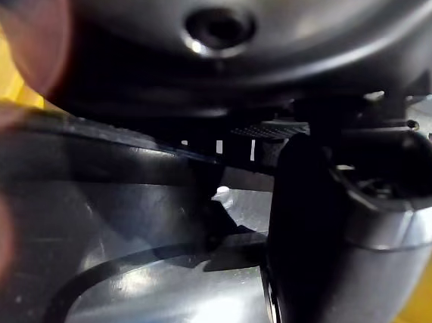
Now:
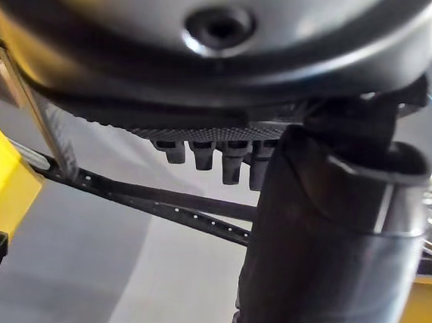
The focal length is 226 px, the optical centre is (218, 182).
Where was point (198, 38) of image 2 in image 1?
moved
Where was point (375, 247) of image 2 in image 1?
moved
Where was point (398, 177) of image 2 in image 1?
moved
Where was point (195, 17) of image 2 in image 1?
on the gripper
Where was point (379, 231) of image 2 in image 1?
moved
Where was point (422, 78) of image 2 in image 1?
on the gripper
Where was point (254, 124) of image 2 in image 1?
on the gripper
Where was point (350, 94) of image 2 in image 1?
on the gripper
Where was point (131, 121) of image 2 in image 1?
on the gripper
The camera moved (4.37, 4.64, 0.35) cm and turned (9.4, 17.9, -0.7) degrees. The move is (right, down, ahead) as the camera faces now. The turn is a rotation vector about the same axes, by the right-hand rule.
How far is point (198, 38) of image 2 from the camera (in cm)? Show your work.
In image 1: it moved, so can't triangulate
Estimated depth ≈ 4.5 cm
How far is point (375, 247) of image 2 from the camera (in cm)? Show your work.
In image 1: it moved, so can't triangulate
Estimated depth ≈ 5.1 cm
